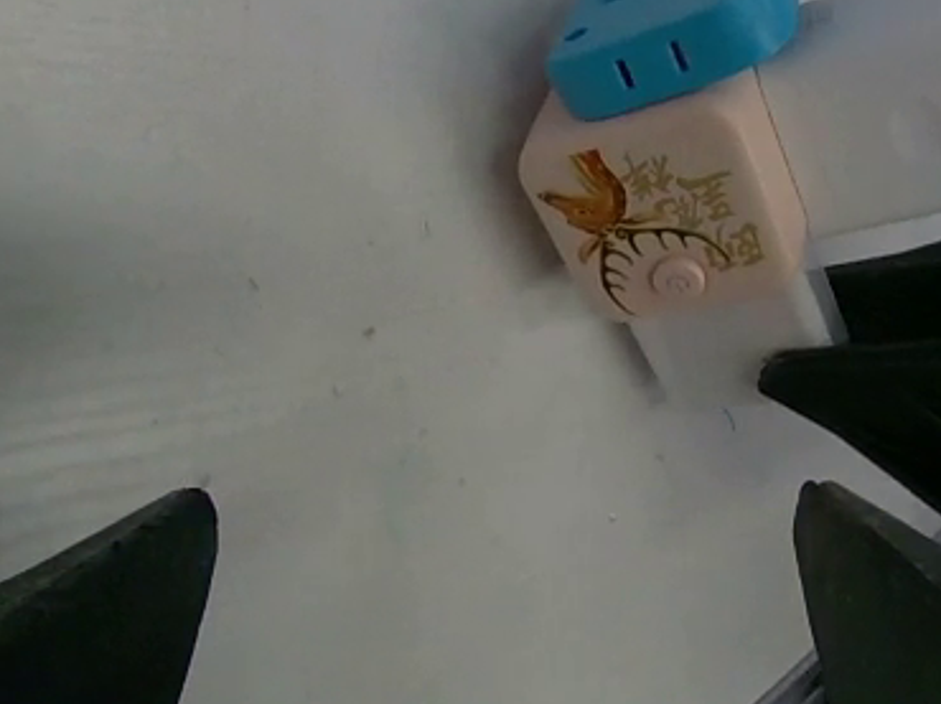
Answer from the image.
> Starting from the middle of the photo, should the arm slide left or right to touch the blue plug?
Right
> Swinging the camera right or left: which one points it more away from the blue plug?
Left
> If you swept your eyes down from the top edge of the picture, which of the blue plug or the beige socket cube seen at <672, 212> would you come to first?
The blue plug
> If something struck the beige socket cube seen at <672, 212> on its right as seen in the photo, would the beige socket cube seen at <672, 212> move toward the middle or the edge of the frame?
The middle
